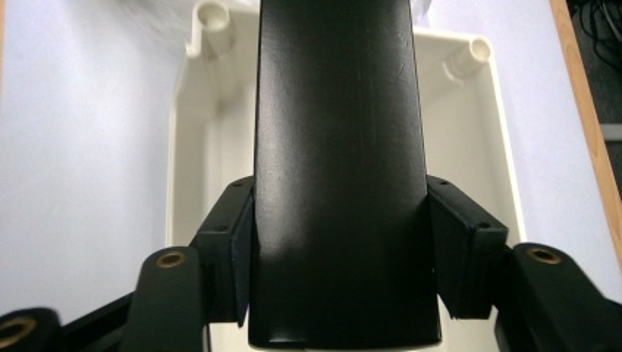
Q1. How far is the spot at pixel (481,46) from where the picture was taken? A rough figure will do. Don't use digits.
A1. Two hundred fifteen millimetres.

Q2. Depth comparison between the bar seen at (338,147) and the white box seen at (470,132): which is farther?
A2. The white box.

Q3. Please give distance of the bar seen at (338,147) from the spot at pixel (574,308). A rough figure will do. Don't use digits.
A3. Sixty millimetres.

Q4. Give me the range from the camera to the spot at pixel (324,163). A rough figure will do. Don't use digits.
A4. Eighty-nine millimetres.

